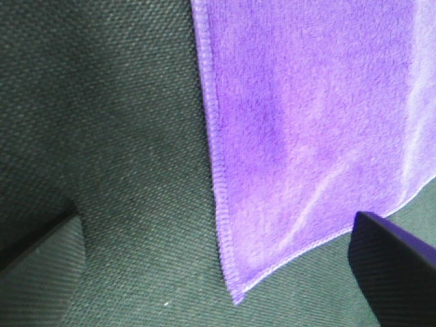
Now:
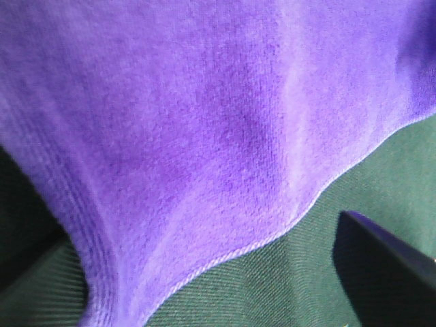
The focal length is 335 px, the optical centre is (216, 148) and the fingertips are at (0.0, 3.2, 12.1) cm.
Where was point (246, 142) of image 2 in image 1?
[378, 136]
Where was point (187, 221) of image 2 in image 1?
[326, 193]
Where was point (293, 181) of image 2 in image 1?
[405, 171]
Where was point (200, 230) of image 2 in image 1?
[335, 202]
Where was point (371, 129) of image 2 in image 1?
out of view
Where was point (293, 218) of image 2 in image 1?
[401, 202]
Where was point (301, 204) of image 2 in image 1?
[408, 192]
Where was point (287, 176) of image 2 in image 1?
[402, 166]
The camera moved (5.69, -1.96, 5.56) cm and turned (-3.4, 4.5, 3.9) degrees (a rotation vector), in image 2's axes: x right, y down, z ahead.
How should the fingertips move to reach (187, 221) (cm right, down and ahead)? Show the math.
Same point in image 1: (326, 193)
Lens distortion: small
With the camera's turn undone = (326, 193) rotated by (3.4, -4.5, -3.9) degrees = (299, 166)
Shift in x = 299 - 187 = 112 px
Pixels from centre = 299 - 216 = 83 px
Depth = (focal length * move right - pixels from centre * move ahead) / shift = (335 * 5.69 - 83 * 5.56) / 112 = (1906.15 - 461.48) / 112 = 1444.67 / 112 = 12.9 cm
Right of the camera = (x - centre x) * depth / focal length = (187 - 216) * 12.9 / 335 = -1.1 cm
Down from the camera = (y - centre y) * depth / focal length = (221 - 148) * 12.9 / 335 = 2.8 cm
Offset = (right, down, depth) - fingertips = (-1.1, 2.8, 12.9) - (0.0, 3.2, 12.1) = (-1.1, -0.4, 0.8) cm
If I closed now, would that point be between the fingertips? maybe
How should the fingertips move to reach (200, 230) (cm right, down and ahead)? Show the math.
Same point in image 1: (335, 202)
Lens distortion: small
With the camera's turn undone = (335, 202) rotated by (3.4, -4.5, -3.9) degrees = (308, 174)
Shift in x = 308 - 200 = 108 px
Pixels from centre = 308 - 216 = 92 px
Depth = (focal length * move right - pixels from centre * move ahead) / shift = (335 * 5.69 - 92 * 5.56) / 108 = (1906.15 - 511.52) / 108 = 1394.63 / 108 = 12.9 cm
Right of the camera = (x - centre x) * depth / focal length = (200 - 216) * 12.9 / 335 = -0.6 cm
Down from the camera = (y - centre y) * depth / focal length = (230 - 148) * 12.9 / 335 = 3.2 cm
Offset = (right, down, depth) - fingertips = (-0.6, 3.2, 12.9) - (0.0, 3.2, 12.1) = (-0.6, 0.0, 0.8) cm
If I closed now, would that point be between the fingertips? maybe
